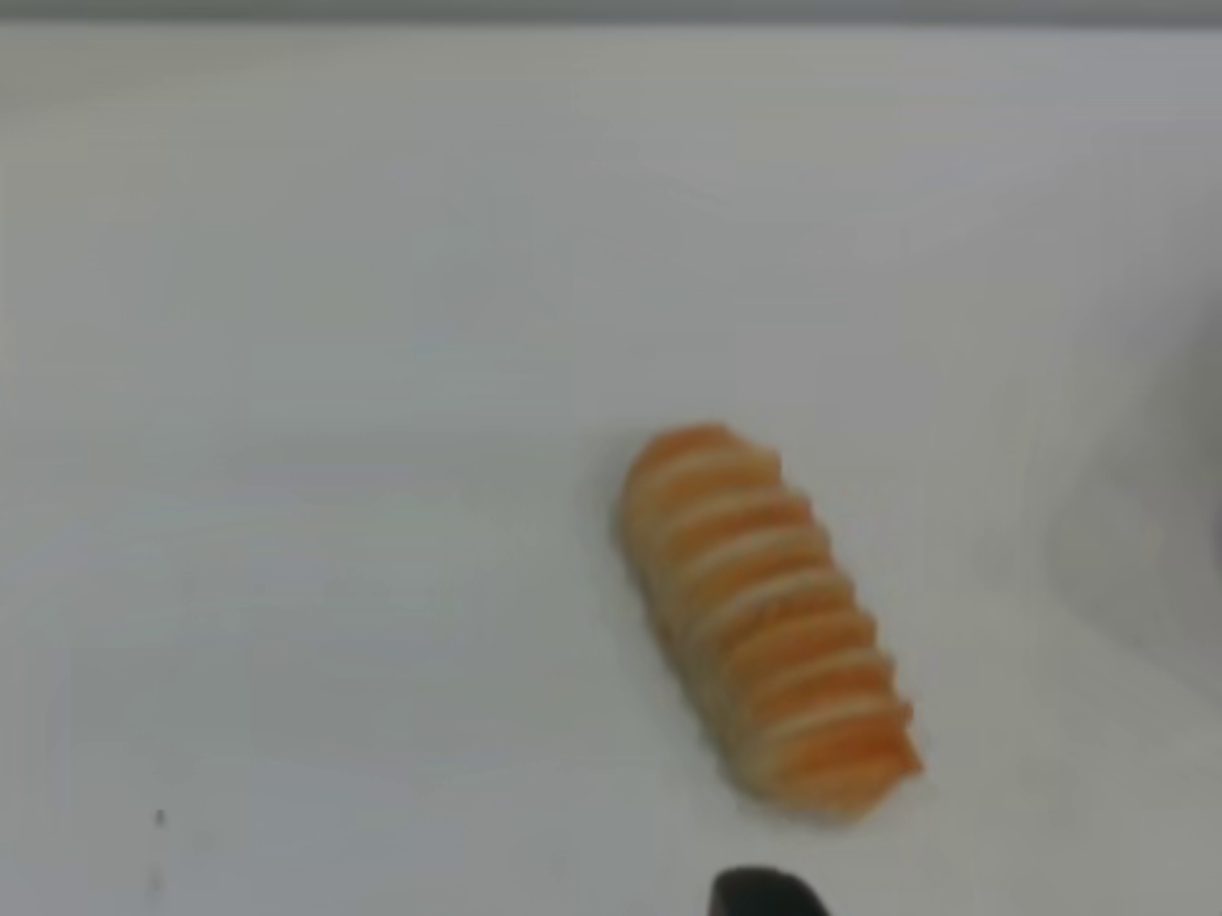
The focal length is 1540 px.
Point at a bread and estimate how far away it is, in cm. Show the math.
Position in the image: (767, 616)
Endpoints: (660, 435), (865, 813)
Apparent size = sqrt((865 - 660)^2 + (813 - 435)^2) = 430 px
Actual size: about 14.7 cm
Distance = focal length * actual size / apparent size = 1540 * 14.7 / 430 = 52.6 cm
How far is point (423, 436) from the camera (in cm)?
57.9
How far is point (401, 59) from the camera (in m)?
0.669
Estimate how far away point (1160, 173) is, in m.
0.651
